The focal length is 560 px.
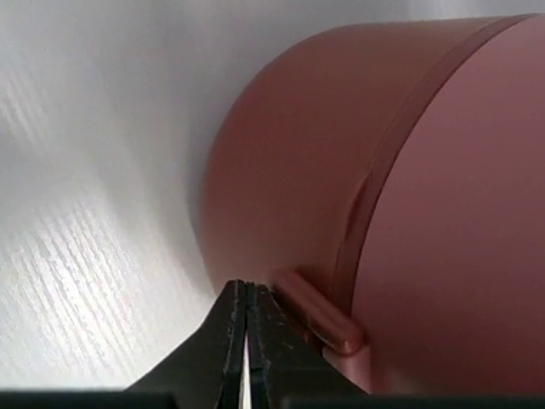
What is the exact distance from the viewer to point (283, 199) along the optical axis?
0.165 metres

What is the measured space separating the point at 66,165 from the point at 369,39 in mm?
108

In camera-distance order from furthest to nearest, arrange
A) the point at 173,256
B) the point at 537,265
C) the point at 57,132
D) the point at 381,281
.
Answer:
the point at 173,256 → the point at 57,132 → the point at 381,281 → the point at 537,265

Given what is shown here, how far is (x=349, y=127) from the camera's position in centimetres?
15.3

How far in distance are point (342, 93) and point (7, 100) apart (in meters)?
0.102

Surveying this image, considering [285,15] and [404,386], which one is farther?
[285,15]

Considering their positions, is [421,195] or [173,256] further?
[173,256]

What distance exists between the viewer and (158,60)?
0.193 metres

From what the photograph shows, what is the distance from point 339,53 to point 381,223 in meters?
0.080

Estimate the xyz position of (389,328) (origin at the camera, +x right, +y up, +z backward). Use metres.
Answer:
(0.026, -0.027, -0.121)

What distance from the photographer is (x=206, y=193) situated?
21.1 centimetres

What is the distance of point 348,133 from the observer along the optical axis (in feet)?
0.502

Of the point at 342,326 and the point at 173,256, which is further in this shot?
the point at 173,256

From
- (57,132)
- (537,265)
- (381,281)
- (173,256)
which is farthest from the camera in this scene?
(173,256)

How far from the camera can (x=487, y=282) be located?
106mm

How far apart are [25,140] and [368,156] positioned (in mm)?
107

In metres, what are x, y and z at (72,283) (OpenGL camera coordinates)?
(-0.071, -0.028, -0.194)

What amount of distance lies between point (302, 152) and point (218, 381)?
0.097 metres

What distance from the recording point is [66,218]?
18.8 cm

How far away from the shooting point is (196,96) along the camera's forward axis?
20.5 centimetres

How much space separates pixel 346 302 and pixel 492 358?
0.121ft

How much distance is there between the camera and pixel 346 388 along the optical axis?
0.265 feet

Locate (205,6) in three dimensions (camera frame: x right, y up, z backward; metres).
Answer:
(-0.024, 0.070, -0.199)
